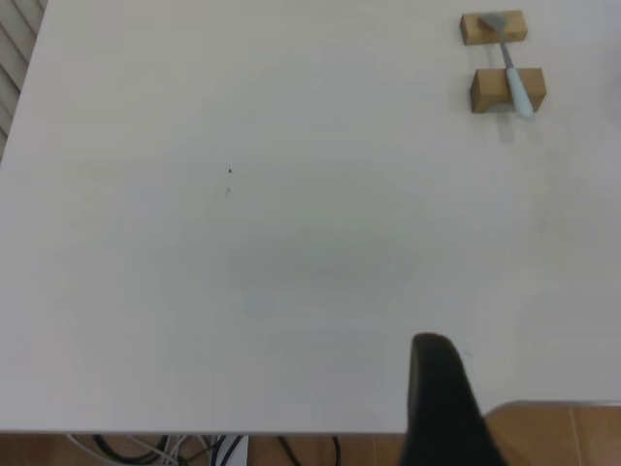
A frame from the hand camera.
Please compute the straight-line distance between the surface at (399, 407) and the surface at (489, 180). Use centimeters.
21.9 cm.
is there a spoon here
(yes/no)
Yes.
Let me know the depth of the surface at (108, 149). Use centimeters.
56.4 cm.
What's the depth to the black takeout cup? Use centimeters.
No black takeout cup in this image.
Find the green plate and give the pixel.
Not in the image.
